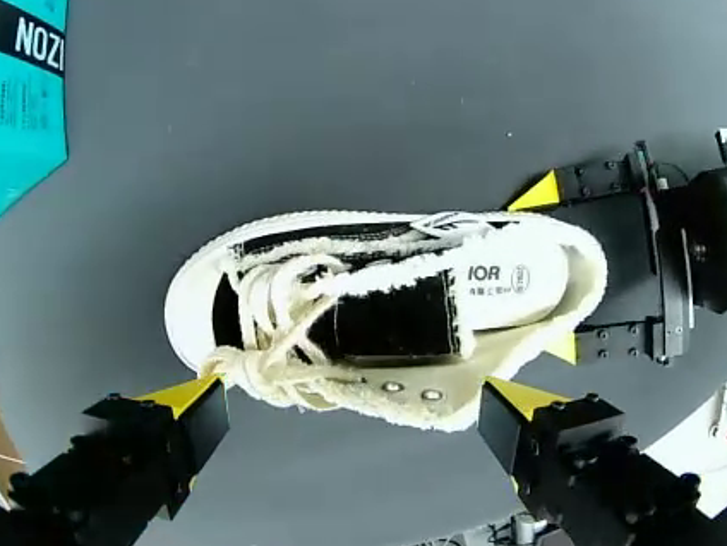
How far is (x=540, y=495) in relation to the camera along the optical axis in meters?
0.065

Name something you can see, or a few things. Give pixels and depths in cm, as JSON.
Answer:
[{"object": "shoe", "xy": [386, 316], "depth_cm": 17.0}]

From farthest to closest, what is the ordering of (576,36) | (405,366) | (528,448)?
(576,36) → (405,366) → (528,448)

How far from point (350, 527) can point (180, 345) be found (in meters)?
0.213

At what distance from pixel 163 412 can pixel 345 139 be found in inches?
7.52

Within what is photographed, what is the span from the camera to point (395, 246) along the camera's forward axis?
0.172m

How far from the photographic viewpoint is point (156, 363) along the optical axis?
0.246 metres

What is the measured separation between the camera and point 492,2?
0.199 metres

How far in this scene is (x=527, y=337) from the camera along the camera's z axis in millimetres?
181

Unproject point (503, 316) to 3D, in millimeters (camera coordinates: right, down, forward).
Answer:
(82, 26, 202)

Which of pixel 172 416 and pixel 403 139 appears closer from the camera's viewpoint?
pixel 172 416

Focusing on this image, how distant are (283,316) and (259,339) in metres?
0.021

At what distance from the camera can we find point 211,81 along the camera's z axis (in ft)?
0.707

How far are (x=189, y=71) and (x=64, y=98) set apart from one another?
5.86 inches

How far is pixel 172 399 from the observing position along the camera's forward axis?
0.085 metres

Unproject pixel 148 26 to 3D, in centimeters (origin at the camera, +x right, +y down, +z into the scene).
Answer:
(-17.9, -20.3, 21.0)

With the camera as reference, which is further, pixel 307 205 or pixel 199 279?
pixel 307 205

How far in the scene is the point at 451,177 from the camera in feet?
0.717
